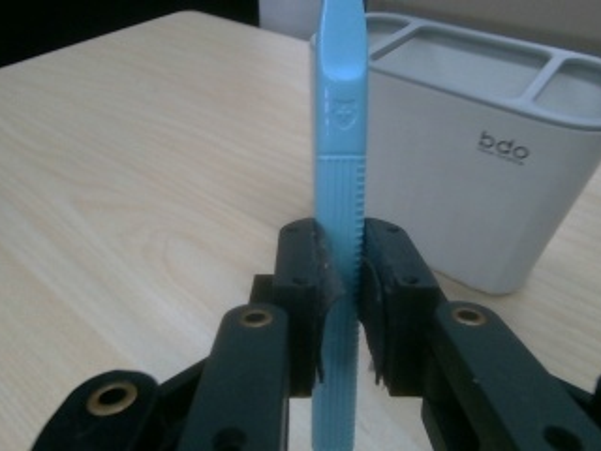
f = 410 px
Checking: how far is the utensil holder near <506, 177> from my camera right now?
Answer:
By my estimate, the utensil holder near <506, 177> is 7.1 inches from the camera.
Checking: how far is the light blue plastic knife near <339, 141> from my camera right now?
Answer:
By my estimate, the light blue plastic knife near <339, 141> is 3.3 inches from the camera.
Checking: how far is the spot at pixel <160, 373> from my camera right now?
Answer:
By my estimate, the spot at pixel <160, 373> is 8.0 inches from the camera.
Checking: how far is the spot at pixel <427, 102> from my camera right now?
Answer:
By my estimate, the spot at pixel <427, 102> is 7.1 inches from the camera.
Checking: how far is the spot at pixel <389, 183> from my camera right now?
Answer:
By my estimate, the spot at pixel <389, 183> is 8.9 inches from the camera.
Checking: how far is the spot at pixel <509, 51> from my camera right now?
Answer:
By my estimate, the spot at pixel <509, 51> is 8.5 inches from the camera.
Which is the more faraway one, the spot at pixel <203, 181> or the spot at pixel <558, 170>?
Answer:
Comparing the spot at pixel <203, 181> with the spot at pixel <558, 170>, the object at greater depth is the spot at pixel <203, 181>.
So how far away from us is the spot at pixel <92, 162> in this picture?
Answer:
The depth at the spot at pixel <92, 162> is 13.0 inches.
